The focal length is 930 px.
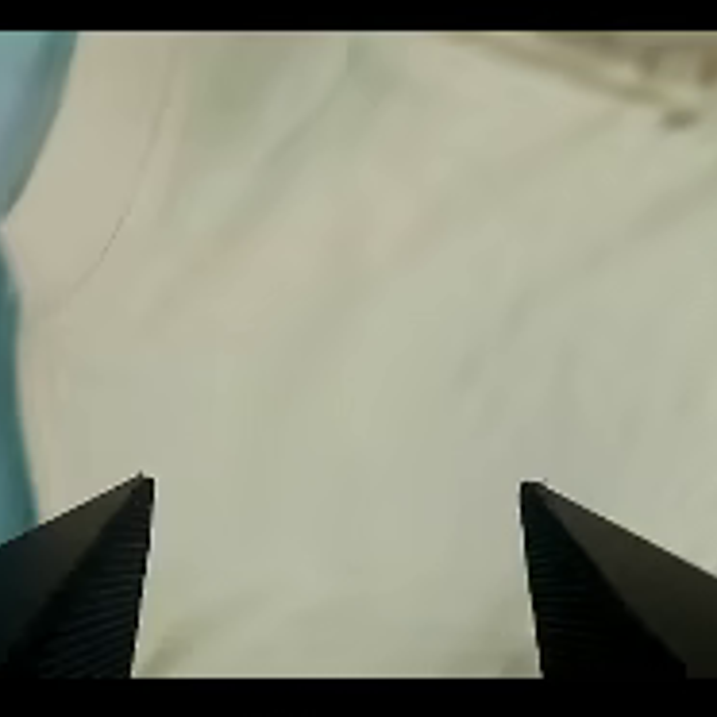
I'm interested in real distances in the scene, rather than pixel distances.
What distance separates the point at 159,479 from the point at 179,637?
0.06m

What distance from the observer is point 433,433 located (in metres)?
0.33

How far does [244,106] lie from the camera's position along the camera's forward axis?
0.849ft

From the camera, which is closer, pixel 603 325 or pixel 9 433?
pixel 9 433

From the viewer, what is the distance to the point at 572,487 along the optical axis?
379 millimetres

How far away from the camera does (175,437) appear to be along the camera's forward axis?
27.8cm

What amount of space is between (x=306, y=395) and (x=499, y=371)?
7.9 centimetres

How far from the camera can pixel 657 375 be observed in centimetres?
38.5

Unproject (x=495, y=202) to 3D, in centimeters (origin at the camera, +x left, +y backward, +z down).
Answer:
(-4.6, -31.4, -5.3)

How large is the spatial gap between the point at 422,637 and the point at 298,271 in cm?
16.4

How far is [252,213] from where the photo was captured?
26.9 centimetres

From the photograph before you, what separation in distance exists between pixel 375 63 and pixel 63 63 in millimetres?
92

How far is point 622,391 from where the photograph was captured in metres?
0.38

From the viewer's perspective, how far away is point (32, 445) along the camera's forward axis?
25.6 centimetres

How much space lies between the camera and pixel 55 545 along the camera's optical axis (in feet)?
0.30

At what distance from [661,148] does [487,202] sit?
0.08 metres

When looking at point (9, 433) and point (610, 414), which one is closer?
point (9, 433)

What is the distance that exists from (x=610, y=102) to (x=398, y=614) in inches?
7.99

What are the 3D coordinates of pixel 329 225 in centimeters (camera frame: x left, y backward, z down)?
(0.9, -28.3, -4.1)

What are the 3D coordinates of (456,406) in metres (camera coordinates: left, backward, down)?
(-0.035, -0.332, 0.017)
